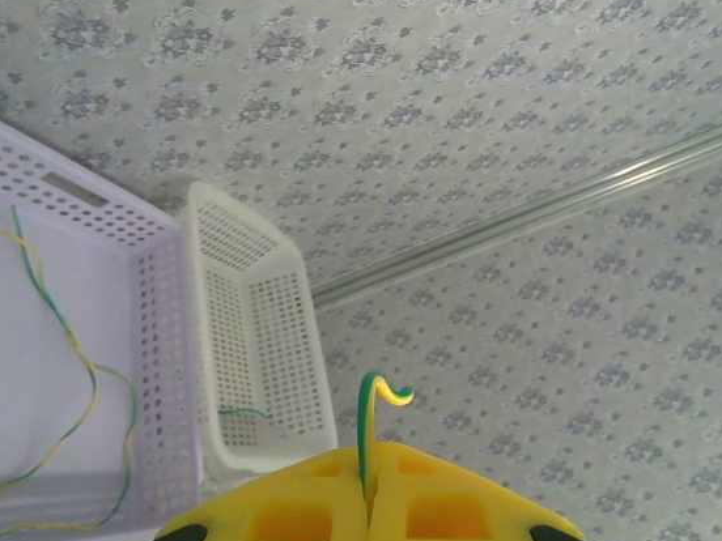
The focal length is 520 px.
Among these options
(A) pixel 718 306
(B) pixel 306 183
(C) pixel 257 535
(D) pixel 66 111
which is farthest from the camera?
(A) pixel 718 306

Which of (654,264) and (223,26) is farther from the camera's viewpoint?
(654,264)

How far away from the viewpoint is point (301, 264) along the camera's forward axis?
0.823 metres

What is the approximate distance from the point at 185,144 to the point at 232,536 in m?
0.588

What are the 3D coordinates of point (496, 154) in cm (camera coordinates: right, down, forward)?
(19.7, -16.8, 75.1)

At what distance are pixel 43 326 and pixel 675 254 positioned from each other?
0.871m

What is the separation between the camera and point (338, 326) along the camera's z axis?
40.43 inches

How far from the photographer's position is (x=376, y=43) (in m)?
0.522

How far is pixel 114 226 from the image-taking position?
0.576 metres

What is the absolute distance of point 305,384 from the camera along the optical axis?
29.32 inches

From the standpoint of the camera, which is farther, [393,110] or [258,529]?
[393,110]

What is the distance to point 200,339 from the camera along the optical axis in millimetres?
531

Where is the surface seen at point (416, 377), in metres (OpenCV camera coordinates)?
(0.101, 0.193, 0.929)

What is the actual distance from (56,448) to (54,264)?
0.185m

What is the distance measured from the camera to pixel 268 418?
0.735 meters

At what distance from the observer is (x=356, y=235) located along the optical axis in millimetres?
877

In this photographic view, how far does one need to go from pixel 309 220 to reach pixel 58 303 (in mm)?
384

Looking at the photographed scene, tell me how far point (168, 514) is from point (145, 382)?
14.0 cm

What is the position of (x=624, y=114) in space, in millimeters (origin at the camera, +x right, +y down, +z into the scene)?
(375, -223, 730)

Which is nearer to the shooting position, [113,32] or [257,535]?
[257,535]

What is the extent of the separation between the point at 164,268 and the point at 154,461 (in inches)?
8.38

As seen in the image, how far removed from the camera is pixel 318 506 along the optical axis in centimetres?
7.0

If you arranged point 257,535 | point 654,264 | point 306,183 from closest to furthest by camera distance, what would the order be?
point 257,535 < point 306,183 < point 654,264
